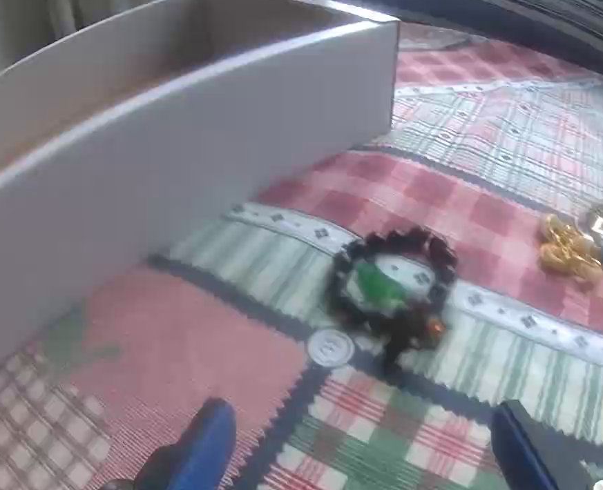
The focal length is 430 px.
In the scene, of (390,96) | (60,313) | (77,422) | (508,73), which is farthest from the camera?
(508,73)

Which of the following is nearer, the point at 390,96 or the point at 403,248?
the point at 403,248

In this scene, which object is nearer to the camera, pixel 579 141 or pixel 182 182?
pixel 182 182

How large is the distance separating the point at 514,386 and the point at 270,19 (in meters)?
0.388

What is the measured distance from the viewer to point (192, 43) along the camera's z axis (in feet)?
1.651

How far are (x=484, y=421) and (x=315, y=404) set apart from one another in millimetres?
83

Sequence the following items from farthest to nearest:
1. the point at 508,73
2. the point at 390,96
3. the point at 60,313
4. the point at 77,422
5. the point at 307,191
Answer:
the point at 508,73 > the point at 390,96 > the point at 307,191 > the point at 60,313 > the point at 77,422

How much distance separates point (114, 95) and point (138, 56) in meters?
0.056

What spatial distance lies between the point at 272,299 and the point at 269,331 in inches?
0.81

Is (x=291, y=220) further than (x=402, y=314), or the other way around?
(x=291, y=220)

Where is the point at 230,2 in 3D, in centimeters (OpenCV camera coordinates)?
(-9.0, -28.0, 42.9)

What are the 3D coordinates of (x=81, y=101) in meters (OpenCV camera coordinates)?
(-0.276, -0.181, 0.453)

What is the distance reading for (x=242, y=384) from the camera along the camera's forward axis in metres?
0.205

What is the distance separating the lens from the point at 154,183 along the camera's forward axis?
9.59 inches

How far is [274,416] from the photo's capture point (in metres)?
0.191

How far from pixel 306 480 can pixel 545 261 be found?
195 mm

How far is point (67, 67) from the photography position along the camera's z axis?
1.363 feet

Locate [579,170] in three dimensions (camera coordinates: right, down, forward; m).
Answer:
(0.237, -0.072, 0.308)

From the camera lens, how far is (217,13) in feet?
1.517

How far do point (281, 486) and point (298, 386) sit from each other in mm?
52

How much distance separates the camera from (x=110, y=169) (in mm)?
219

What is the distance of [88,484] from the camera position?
0.550 ft

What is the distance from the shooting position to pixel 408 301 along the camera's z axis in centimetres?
22.1
